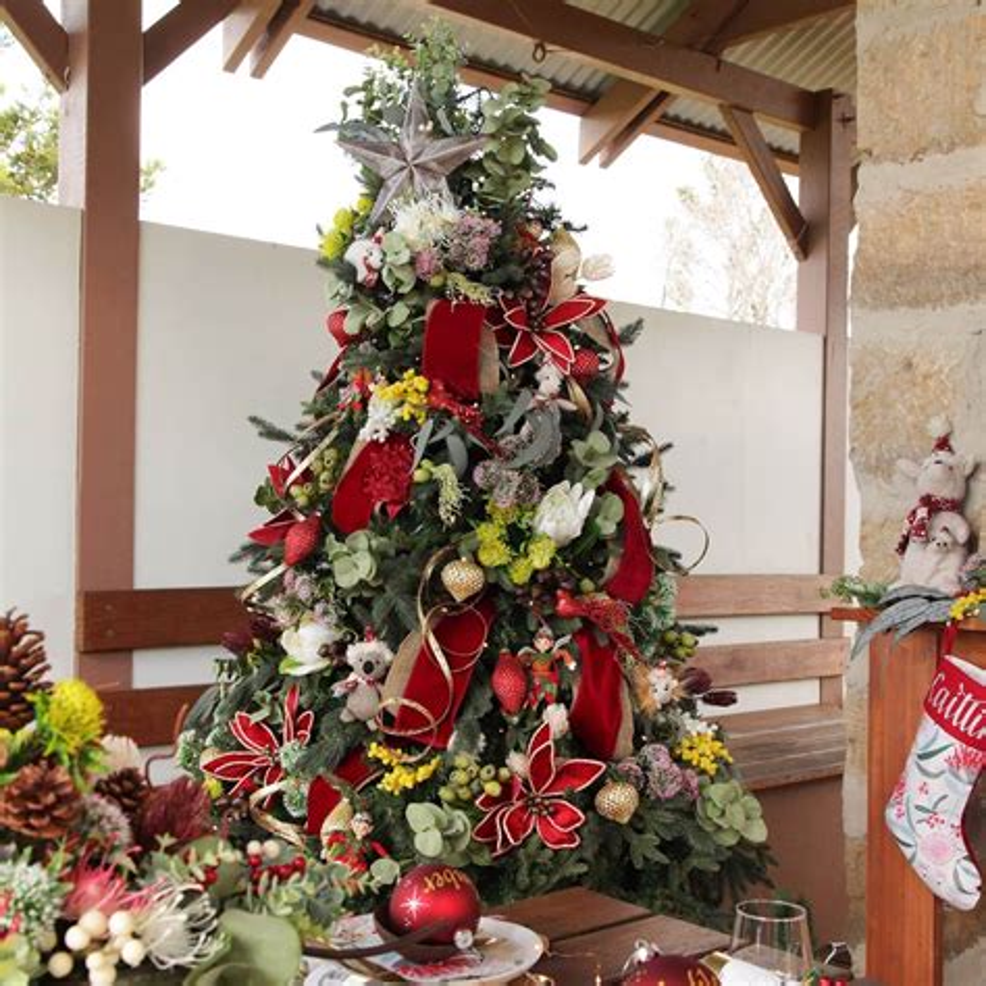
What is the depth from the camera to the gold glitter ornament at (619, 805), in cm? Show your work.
Edges: (594, 802), (639, 802)
Real span across the line of sight: about 7.7 cm
Span in pixels = 639 - 594 = 45 px
Focal length: about 1200 px
Depth = focal length * real span / span in pixels = 1200 * 7.7 / 45 = 205.3 cm
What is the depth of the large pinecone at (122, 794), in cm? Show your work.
Edges: (97, 781), (139, 814)
Real span across the line of sight: about 3.1 cm
Span in pixels = sqrt((139 - 97)^2 + (814 - 781)^2) = 53 px
Depth = focal length * real span / span in pixels = 1200 * 3.1 / 53 = 70.2 cm
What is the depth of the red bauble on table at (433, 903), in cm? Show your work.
Edges: (387, 904), (480, 904)
Real span across the line of sight: about 8.0 cm
Span in pixels = 480 - 387 = 93 px
Depth = focal length * real span / span in pixels = 1200 * 8.0 / 93 = 103.2 cm
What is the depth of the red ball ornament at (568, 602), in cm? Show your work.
Edges: (566, 590), (566, 618)
Real span across the line of sight: about 4.8 cm
Span in pixels = 618 - 590 = 28 px
Depth = focal length * real span / span in pixels = 1200 * 4.8 / 28 = 205.7 cm
